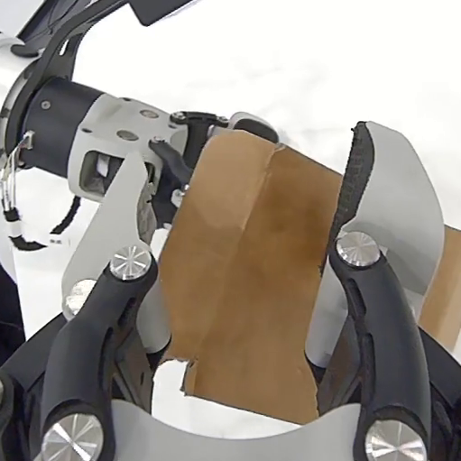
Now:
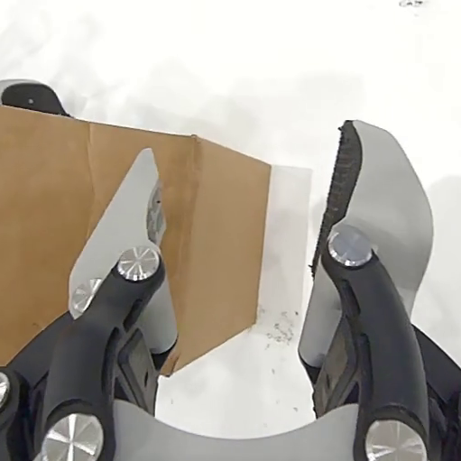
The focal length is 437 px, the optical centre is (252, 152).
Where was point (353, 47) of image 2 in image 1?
out of view
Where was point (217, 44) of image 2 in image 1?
[459, 130]
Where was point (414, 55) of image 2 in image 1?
out of view
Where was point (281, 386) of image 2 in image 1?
out of view
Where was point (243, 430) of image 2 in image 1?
out of view
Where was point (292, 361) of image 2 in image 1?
out of view
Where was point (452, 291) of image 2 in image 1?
out of view
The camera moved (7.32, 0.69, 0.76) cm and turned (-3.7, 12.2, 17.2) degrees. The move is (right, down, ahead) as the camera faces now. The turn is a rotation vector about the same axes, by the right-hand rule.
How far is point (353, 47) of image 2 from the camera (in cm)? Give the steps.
Match in image 1: out of view, so can't triangulate
Estimated depth ≈ 20.9 cm
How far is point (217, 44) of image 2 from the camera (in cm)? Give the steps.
Match in image 1: (459, 130)
Lens distortion: too large to triangulate
Estimated depth ≈ 24.8 cm
